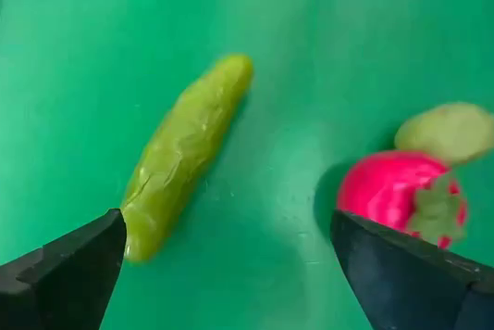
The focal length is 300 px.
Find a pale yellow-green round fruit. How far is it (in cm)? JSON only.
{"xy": [450, 133], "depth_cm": 18.6}
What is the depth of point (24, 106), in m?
0.257
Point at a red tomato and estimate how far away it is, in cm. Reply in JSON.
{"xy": [387, 176], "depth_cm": 17.1}
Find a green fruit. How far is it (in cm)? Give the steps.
Position in the image: (180, 151)
Opposite edges: (152, 137), (205, 168)
Span in the image = √((205 − 152)² + (168 − 137)²) = 61 px
Real span ≈ 4.0 cm
Distance = focal length × real span ÷ span in the image = 300 × 4.0 ÷ 61 = 19.7 cm
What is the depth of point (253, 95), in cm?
24.2
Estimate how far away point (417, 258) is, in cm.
6.9
